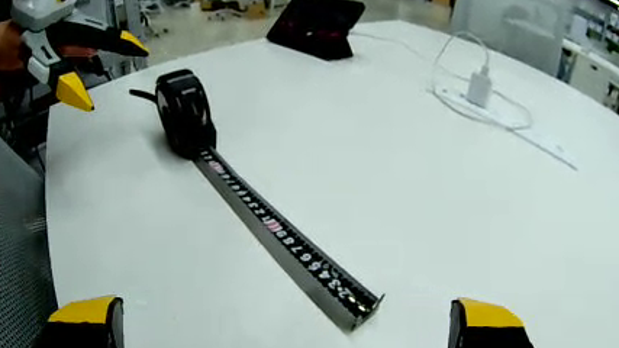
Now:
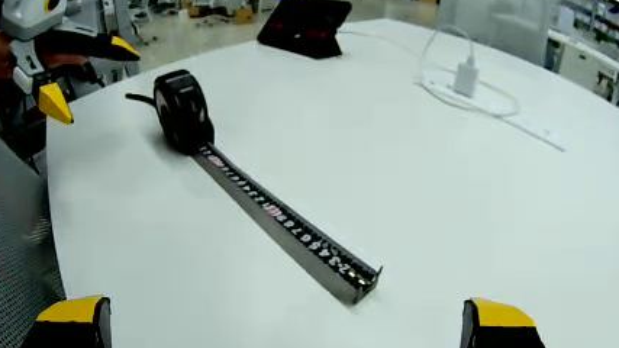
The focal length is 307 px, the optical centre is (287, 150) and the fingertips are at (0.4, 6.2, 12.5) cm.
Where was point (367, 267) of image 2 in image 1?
[368, 293]
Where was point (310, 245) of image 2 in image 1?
[310, 266]
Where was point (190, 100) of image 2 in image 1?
[192, 103]
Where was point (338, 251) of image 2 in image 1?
[339, 274]
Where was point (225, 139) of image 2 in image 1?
[227, 145]
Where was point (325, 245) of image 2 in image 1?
[325, 267]
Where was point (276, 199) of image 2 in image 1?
[276, 213]
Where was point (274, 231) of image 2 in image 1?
[273, 247]
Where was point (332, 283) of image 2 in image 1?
[331, 307]
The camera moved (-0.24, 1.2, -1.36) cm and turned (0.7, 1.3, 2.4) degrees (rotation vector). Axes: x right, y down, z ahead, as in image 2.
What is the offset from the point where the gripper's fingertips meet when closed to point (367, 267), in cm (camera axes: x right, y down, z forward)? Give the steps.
Match in image 1: (368, 293)
Lens distortion: too large to triangulate
Estimated depth ≈ 19.5 cm
Right of the camera ≈ 5.5 cm
Down from the camera ≈ 8.1 cm
Offset = (right, down, depth) − fingertips = (5.5, 8.1, 19.5) − (0.4, 6.2, 12.5) = (5.1, 1.9, 7.0) cm
Would closing now pinch that exact spot? no
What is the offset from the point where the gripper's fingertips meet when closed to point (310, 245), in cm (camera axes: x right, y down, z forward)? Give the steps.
Match in image 1: (310, 266)
Lens distortion: too large to triangulate
Estimated depth ≈ 21.8 cm
Right of the camera ≈ 1.7 cm
Down from the camera ≈ 7.0 cm
Offset = (right, down, depth) − fingertips = (1.7, 7.0, 21.8) − (0.4, 6.2, 12.5) = (1.3, 0.8, 9.3) cm
Would closing now pinch that exact spot? no
